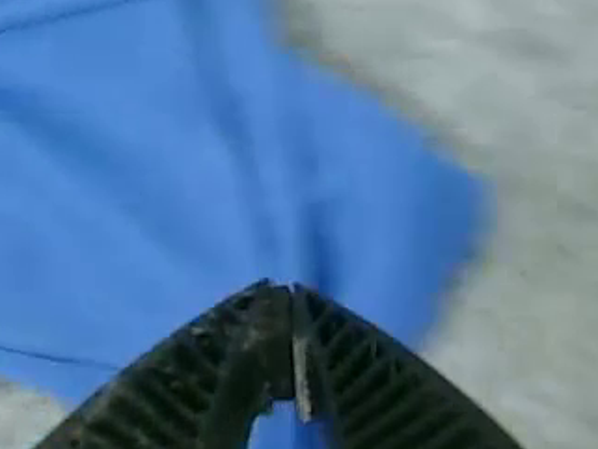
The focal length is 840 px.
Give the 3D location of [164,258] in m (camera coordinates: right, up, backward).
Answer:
(-0.033, -0.008, -0.208)

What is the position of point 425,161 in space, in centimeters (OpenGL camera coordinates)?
(3.2, 1.6, -21.4)

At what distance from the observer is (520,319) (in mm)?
225

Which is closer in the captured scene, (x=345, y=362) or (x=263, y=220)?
(x=345, y=362)

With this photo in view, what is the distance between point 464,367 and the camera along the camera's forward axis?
0.224 m

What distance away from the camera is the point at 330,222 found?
213mm

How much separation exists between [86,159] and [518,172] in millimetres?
109

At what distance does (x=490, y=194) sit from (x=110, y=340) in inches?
4.05

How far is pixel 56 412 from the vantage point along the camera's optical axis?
8.26 inches

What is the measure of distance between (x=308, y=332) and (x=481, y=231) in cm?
10.8

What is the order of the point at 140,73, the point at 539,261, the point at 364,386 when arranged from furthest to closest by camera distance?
the point at 539,261, the point at 140,73, the point at 364,386

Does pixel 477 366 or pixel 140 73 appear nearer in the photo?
pixel 140 73

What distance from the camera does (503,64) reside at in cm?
21.3

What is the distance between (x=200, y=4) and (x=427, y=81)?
0.059m

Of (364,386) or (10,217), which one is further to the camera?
(10,217)

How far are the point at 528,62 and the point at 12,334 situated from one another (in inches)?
5.68

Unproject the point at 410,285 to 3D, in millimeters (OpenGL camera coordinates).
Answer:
(29, -16, -218)

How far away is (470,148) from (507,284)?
0.038 meters

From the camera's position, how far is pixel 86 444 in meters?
0.098

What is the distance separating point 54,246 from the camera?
0.669 ft

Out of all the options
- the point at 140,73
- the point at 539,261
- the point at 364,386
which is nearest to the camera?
the point at 364,386

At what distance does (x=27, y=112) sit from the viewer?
198 mm

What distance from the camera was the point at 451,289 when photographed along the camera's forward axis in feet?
0.722
